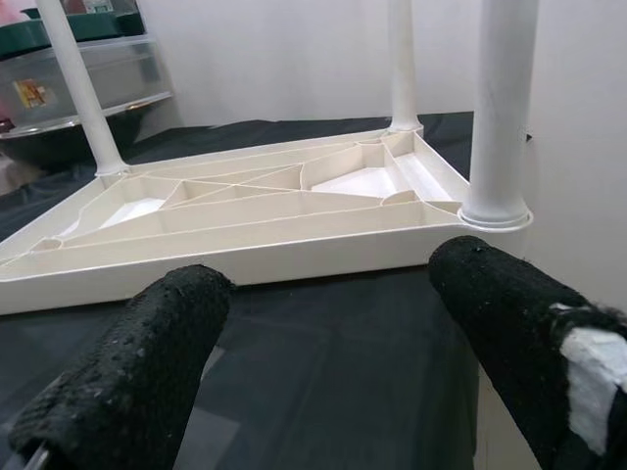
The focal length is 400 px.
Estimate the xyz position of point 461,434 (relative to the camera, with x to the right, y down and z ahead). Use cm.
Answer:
(7.3, 10.1, 19.9)

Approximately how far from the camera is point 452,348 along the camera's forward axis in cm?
24.5

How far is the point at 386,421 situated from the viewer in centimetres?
20.7

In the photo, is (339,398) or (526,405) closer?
(526,405)

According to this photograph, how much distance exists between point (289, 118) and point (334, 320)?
0.757 meters

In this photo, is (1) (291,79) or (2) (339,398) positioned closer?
(2) (339,398)

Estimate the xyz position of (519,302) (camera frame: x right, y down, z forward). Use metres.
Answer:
(0.037, 0.012, 0.072)

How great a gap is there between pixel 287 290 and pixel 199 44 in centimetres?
83.5

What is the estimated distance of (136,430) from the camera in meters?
0.060

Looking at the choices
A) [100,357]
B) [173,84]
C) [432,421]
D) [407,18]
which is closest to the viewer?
[100,357]

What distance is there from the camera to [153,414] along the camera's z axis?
64 mm

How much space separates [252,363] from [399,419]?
101 millimetres

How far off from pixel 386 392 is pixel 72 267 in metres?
0.319

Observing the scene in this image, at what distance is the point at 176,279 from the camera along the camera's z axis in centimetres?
8.6

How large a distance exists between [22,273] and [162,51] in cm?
79.1

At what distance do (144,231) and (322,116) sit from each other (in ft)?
1.984

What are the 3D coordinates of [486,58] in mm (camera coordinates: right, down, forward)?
(116, -120, 270)

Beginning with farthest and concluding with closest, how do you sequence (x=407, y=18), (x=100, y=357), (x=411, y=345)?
(x=407, y=18), (x=411, y=345), (x=100, y=357)

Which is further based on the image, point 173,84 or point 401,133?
point 173,84

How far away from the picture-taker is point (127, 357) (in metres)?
0.062

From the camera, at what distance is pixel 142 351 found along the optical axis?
6.4 centimetres

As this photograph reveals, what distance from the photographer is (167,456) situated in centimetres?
6.8

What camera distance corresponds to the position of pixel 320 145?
61.3 centimetres
